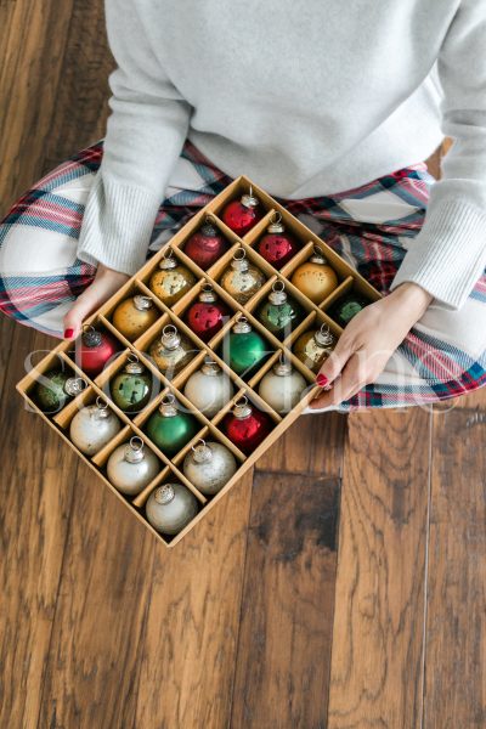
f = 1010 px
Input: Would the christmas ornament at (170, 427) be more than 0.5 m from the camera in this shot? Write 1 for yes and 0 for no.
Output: 1
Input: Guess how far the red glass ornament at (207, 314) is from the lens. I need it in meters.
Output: 1.028 m
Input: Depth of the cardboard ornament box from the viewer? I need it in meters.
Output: 1.024 m
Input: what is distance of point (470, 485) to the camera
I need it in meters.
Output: 1.269 m
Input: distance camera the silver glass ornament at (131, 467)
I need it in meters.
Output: 1.014 m
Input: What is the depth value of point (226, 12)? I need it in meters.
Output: 0.973 m
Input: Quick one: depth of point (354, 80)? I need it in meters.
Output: 0.989 m
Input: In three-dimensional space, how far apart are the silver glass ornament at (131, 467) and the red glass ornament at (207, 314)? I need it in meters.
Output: 0.171 m
